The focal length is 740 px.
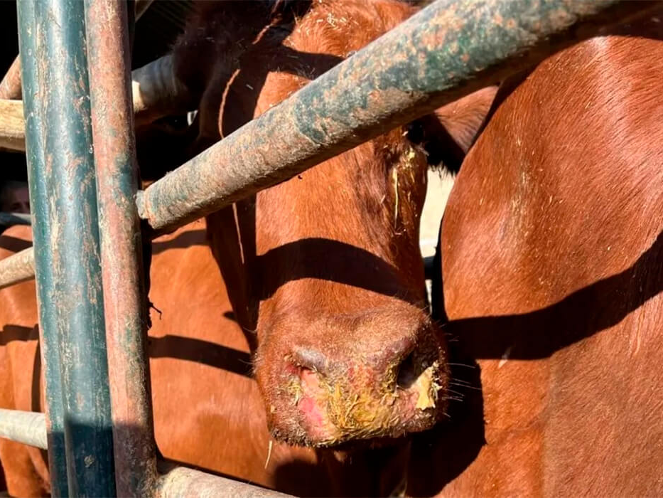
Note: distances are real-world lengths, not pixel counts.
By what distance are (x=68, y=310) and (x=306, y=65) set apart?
1126 millimetres

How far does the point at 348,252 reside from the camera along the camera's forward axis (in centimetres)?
171

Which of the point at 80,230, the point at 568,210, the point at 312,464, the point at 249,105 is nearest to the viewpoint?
the point at 80,230

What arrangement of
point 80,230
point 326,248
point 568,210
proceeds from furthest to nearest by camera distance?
1. point 326,248
2. point 568,210
3. point 80,230

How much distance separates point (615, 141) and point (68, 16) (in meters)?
0.99

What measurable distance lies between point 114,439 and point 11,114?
650mm

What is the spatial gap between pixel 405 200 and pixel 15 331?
9.68 feet

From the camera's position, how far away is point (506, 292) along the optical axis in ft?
5.31

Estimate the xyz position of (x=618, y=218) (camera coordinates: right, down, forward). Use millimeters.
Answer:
(523, -56, 1341)

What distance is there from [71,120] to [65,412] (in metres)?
0.46

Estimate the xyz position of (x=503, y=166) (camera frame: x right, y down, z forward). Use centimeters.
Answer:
(40, -19, 169)

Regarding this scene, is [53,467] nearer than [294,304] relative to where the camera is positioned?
Yes

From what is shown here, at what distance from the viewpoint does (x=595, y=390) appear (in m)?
1.34

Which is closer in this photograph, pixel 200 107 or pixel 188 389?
pixel 200 107

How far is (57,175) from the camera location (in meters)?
1.17

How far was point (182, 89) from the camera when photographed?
223 cm

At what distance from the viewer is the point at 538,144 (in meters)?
1.57

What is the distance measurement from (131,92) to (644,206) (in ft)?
2.93

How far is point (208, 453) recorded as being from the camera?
2853mm

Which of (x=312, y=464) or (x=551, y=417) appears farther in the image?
(x=312, y=464)

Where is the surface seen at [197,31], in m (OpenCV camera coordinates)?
(-0.42, -0.68, 2.31)

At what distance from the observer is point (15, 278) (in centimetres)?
175

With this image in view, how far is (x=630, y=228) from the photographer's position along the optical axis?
4.29 feet
